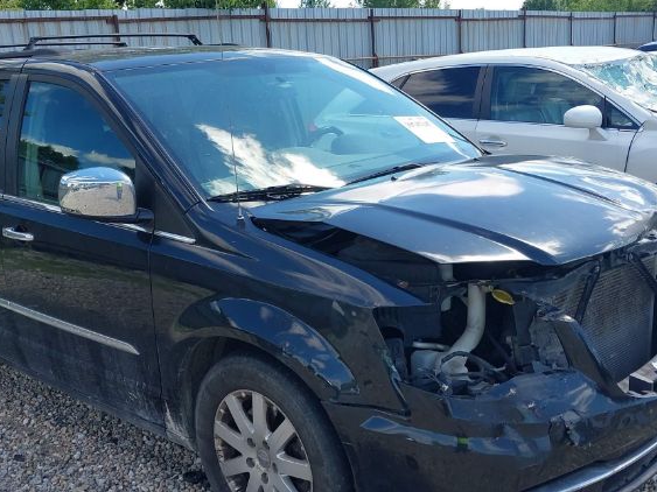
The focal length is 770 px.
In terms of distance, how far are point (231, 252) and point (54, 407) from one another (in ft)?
6.91

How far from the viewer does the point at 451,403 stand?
2.36 metres

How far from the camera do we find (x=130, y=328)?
319 cm

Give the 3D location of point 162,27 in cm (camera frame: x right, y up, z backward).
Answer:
(-280, 370, -1296)

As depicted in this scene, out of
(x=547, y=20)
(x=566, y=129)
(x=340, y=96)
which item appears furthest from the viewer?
(x=547, y=20)

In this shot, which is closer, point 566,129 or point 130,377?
point 130,377

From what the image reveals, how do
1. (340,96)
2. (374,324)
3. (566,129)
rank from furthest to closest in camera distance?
(566,129) → (340,96) → (374,324)

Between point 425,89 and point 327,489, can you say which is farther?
point 425,89

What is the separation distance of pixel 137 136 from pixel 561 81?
14.1 ft

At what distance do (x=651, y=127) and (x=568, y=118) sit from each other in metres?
0.64

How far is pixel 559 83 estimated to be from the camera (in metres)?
6.41

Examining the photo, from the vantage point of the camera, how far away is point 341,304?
8.24ft

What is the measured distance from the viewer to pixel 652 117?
5.97 m

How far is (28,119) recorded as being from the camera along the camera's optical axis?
3680 mm

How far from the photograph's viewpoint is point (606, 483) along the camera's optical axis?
104 inches

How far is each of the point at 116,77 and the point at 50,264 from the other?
903 millimetres

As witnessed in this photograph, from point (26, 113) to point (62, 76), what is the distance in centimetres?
30

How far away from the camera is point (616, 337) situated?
2.88 metres

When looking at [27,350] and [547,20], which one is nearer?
[27,350]

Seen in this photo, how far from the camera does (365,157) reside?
3.59 metres

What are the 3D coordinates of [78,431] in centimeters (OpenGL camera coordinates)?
(-132, -99, -398)

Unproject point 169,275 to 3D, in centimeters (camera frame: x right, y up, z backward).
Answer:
(-62, -12, -298)

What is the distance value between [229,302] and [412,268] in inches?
27.6
